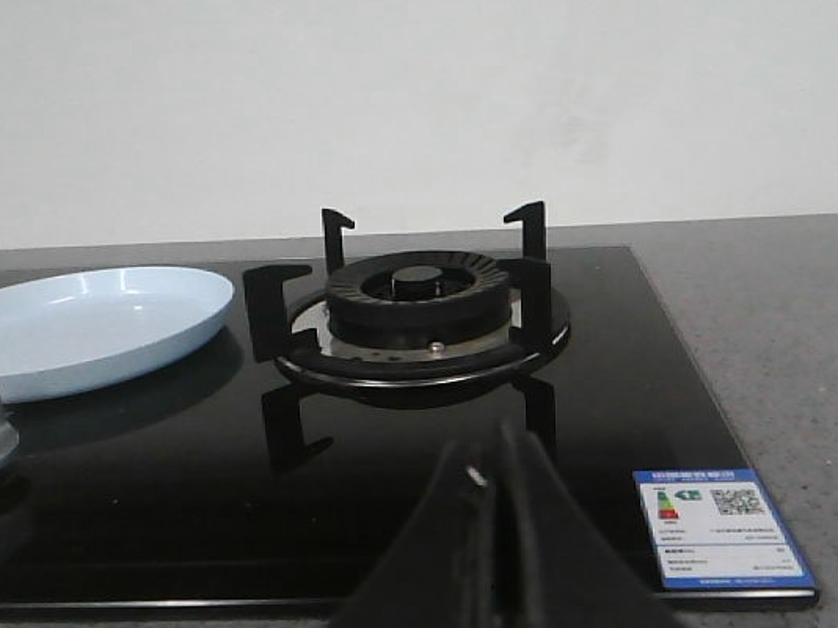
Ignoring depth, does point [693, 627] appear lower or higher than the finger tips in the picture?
lower
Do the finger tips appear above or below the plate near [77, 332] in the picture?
below
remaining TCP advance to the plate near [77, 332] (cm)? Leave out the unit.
34.3
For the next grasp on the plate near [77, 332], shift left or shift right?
left
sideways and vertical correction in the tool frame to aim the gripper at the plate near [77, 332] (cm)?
left 25.4 and down 12.5
